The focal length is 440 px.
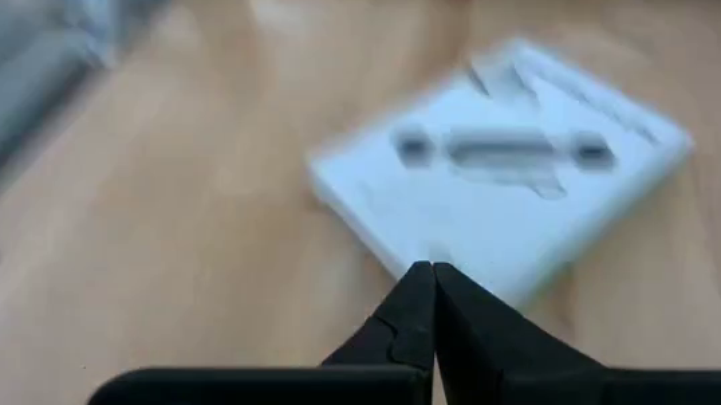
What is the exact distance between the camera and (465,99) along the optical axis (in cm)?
17.3

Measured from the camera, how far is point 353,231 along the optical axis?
162 millimetres

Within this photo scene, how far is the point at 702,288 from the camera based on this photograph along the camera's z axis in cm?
13.4

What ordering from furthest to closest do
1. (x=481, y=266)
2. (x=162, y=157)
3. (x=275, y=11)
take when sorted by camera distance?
(x=275, y=11), (x=162, y=157), (x=481, y=266)

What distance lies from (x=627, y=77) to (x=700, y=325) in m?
0.122

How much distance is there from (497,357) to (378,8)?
23.4 cm

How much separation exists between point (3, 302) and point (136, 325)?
5.2 centimetres

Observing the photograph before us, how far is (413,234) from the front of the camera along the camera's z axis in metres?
0.139

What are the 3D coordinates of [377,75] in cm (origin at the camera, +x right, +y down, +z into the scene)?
(0.9, -6.2, 21.5)

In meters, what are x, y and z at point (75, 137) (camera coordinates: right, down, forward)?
(-0.132, -0.030, 0.209)

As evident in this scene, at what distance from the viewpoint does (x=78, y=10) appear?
245 millimetres

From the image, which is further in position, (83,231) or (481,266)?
(83,231)

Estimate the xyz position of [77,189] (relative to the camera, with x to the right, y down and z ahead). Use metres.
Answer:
(-0.118, -0.005, 0.188)

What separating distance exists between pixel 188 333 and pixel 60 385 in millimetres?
39

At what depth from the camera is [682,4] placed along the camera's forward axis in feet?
0.745

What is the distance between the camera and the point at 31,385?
140 millimetres

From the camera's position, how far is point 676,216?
0.495ft

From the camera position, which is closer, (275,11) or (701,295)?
(701,295)

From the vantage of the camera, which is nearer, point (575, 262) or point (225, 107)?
point (575, 262)

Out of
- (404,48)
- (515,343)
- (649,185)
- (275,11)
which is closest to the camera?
(515,343)

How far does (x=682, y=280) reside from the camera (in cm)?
13.6

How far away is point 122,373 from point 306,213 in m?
0.078

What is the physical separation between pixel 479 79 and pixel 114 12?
199 millimetres
